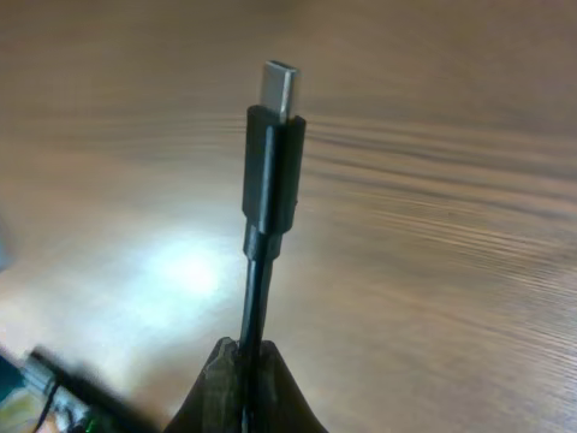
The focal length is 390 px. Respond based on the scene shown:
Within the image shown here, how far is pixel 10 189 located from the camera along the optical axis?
450 millimetres

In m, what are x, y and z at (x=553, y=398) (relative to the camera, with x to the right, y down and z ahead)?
(0.134, 0.093, 0.211)

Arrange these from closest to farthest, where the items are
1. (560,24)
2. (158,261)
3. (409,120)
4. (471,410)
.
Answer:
1. (560,24)
2. (409,120)
3. (471,410)
4. (158,261)

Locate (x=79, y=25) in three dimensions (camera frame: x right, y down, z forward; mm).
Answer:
(-176, -161, 312)

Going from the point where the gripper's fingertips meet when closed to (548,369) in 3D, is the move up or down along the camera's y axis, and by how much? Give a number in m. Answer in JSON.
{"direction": "down", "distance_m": 0.043}

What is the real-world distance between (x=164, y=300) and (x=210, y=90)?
0.643ft

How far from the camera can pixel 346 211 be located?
239 mm

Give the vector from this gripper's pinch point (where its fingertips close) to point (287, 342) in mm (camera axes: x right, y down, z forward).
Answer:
(8, 58, 195)

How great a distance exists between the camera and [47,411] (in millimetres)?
504

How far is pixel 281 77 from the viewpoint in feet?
0.220

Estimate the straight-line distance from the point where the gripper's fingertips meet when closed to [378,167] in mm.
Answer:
153

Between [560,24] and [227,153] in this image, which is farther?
[227,153]

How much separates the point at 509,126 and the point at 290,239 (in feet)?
0.452

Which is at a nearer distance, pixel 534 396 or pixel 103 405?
pixel 534 396

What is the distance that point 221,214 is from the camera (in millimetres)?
288

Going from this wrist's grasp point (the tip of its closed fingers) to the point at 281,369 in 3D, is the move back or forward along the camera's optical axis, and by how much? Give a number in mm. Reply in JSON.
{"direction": "back", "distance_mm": 19}

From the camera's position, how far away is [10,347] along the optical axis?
603 millimetres

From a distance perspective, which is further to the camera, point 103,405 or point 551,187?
point 103,405

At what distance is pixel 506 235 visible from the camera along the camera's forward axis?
201 millimetres

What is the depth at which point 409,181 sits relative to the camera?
216mm

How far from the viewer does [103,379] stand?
45.9 cm

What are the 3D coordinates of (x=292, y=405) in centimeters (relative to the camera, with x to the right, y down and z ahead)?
(0.1, 3.0, 6.2)

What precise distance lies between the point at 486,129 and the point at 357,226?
8.4cm

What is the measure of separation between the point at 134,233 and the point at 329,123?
0.216 m

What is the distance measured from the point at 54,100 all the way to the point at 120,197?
12.1 centimetres

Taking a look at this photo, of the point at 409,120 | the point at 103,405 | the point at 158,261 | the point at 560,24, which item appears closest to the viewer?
the point at 560,24

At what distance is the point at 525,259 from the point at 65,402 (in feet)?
1.812
